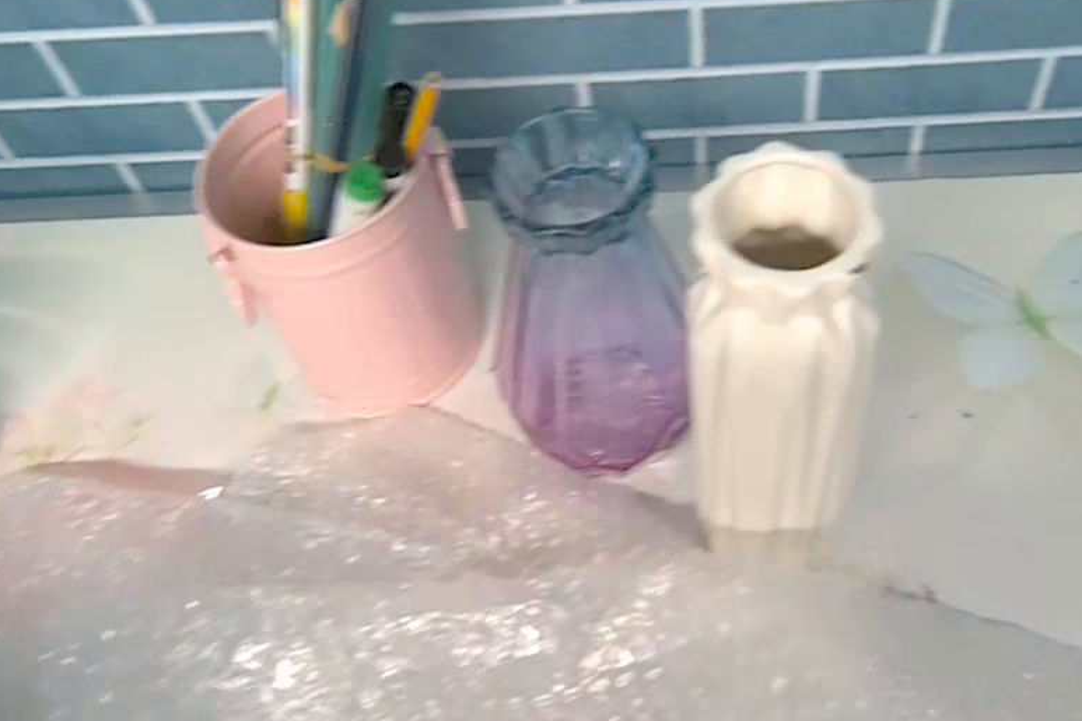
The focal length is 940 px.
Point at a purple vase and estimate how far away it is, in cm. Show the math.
Position in the image: (591, 357)
Edges: (585, 109), (594, 471)
Apparent size = sqrt((594 - 585)^2 + (471 - 109)^2) = 362 px
Physical size ≈ 15.4 cm
Depth = focal length * physical size / apparent size = 940 * 15.4 / 362 = 40.0 cm
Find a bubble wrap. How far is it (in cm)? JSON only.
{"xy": [413, 620], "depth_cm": 39.1}
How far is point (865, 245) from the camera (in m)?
0.257
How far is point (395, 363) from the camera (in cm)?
42.9
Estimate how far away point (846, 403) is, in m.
0.297
